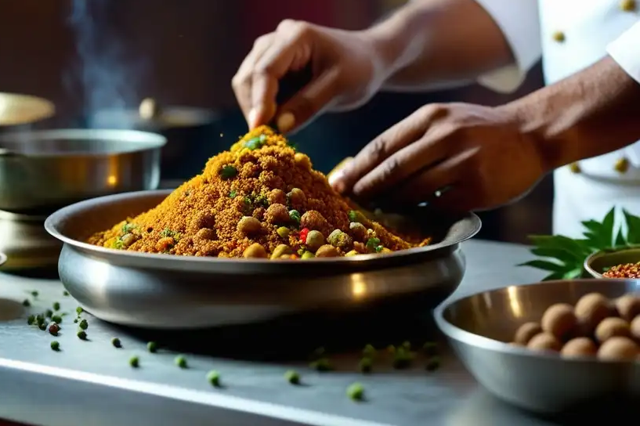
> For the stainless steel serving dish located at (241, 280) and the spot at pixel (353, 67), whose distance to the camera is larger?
the spot at pixel (353, 67)
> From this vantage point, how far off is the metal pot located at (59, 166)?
1.56 m
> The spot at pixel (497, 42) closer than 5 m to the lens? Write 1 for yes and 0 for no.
1
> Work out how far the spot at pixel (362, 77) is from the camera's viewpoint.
1.69 m
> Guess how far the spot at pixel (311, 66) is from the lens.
1.64 m
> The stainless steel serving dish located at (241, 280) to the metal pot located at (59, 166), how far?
0.38 m
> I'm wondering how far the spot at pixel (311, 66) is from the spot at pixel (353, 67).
0.05 m
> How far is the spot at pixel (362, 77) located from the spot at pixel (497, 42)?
0.29 m
